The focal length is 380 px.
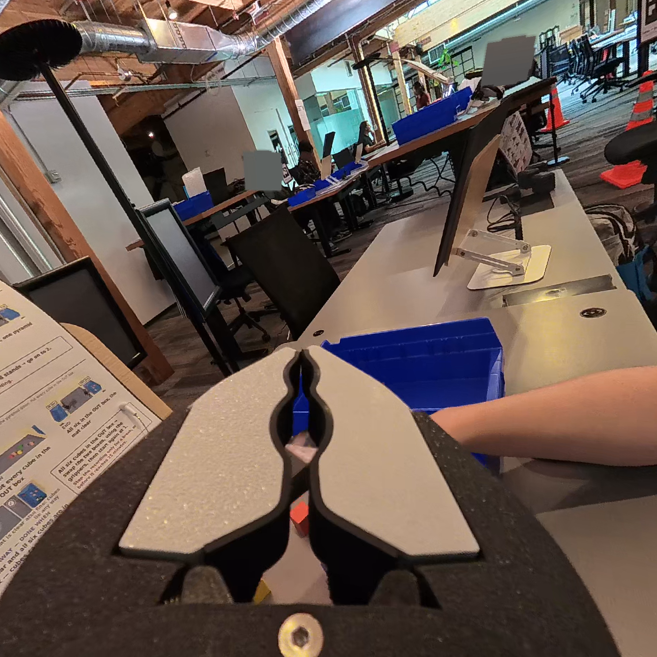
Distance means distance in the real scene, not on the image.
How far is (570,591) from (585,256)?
106.6 centimetres

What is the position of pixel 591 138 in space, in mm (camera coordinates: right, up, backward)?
(2994, 2127, -4892)

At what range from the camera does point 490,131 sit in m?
0.94

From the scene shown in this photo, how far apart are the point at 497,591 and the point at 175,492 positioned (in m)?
0.06

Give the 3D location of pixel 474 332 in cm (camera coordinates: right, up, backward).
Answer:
(21.8, -1.3, -59.3)

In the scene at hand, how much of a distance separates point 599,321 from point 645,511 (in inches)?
14.68

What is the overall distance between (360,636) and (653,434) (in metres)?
0.47

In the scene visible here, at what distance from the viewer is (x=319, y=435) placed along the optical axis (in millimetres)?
100

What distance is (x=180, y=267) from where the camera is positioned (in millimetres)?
1039

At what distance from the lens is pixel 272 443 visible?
0.08m

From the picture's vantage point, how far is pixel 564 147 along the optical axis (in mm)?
5042

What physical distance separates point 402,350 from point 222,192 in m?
2.75

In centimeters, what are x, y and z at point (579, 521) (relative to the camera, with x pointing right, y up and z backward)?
(24.6, -19.4, -36.9)

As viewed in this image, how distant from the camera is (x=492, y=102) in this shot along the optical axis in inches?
80.19

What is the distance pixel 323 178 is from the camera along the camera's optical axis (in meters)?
4.95

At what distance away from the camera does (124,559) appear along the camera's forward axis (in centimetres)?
5.6

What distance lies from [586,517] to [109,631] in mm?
458

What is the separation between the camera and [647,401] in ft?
1.28
